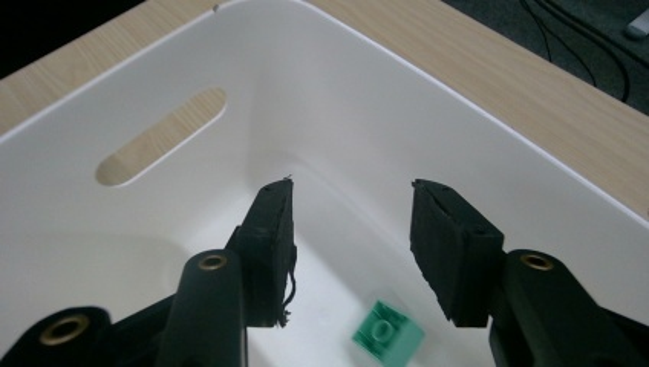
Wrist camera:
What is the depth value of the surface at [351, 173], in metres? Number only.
0.25
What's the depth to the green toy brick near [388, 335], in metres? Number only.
0.22
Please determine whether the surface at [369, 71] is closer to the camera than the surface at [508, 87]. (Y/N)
Y
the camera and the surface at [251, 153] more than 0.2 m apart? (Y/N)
Y
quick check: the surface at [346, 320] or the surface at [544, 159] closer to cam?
surface at [544, 159]
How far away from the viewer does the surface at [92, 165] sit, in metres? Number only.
0.16
